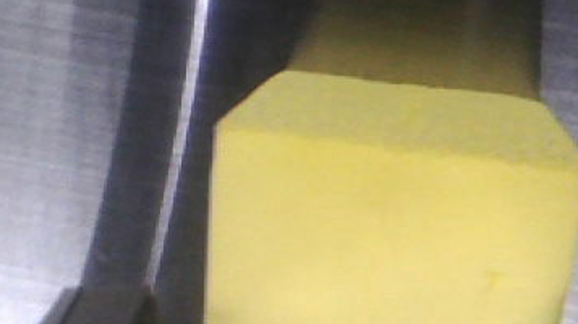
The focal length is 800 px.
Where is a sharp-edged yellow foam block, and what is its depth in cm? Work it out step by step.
Position in the image: (395, 222)
Edge pixels: (209, 262), (561, 308)
Apparent size = √((561 − 209)² + (308 − 262)²) = 355 px
True size ≈ 5.3 cm
Depth = focal length × true size / apparent size = 800 × 5.3 / 355 = 11.9 cm
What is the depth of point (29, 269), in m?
0.198
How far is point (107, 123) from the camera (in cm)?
18.9
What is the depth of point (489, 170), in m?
0.116
